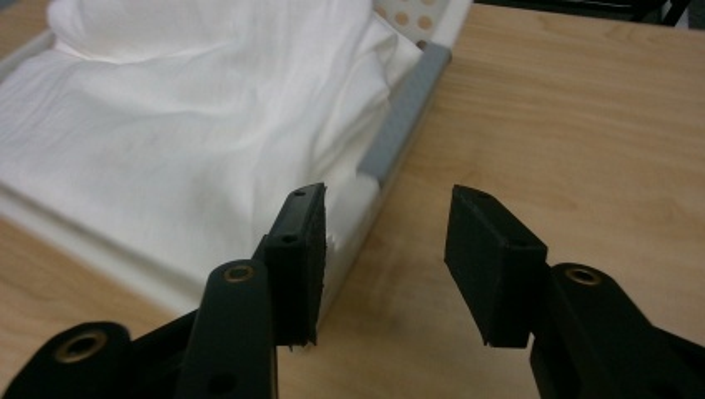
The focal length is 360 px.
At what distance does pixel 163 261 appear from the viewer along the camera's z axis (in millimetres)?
195

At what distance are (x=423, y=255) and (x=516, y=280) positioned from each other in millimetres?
123

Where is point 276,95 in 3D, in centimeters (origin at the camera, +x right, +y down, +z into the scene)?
(-5.0, -6.8, 23.9)

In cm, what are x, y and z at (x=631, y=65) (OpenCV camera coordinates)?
(20.4, -9.8, 26.2)

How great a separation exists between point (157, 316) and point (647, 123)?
1.037ft

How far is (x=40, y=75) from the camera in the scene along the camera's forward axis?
299mm

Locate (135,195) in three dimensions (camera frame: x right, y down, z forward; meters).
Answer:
(-0.129, -0.002, 0.215)

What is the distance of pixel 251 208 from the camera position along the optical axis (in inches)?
7.96

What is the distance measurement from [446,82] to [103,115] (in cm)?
25.1

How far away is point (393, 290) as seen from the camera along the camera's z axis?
18.6 centimetres

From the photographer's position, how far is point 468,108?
0.825ft

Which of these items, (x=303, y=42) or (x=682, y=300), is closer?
(x=682, y=300)

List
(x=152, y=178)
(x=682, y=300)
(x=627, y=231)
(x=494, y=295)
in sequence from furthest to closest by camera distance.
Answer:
(x=152, y=178), (x=627, y=231), (x=682, y=300), (x=494, y=295)

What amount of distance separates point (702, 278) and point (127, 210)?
30.7cm

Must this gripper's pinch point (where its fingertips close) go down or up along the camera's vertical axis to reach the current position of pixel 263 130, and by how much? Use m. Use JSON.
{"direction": "up", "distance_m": 0.050}

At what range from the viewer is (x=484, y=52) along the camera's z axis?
283 mm

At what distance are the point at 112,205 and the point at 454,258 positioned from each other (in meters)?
0.207

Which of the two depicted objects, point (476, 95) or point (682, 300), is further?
point (476, 95)

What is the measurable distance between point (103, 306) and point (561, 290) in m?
0.218

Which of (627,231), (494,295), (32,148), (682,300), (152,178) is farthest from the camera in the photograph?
(32,148)

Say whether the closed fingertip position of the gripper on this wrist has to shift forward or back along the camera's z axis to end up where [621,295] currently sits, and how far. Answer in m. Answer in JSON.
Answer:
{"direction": "back", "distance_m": 0.050}

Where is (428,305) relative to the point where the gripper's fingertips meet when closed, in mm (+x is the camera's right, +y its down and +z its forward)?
(29, 47, 68)

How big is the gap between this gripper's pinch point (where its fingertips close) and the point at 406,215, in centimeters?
10.0

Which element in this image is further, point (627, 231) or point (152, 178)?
point (152, 178)

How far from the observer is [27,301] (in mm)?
199

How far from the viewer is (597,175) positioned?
213 mm

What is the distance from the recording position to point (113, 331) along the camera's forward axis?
2.27 inches
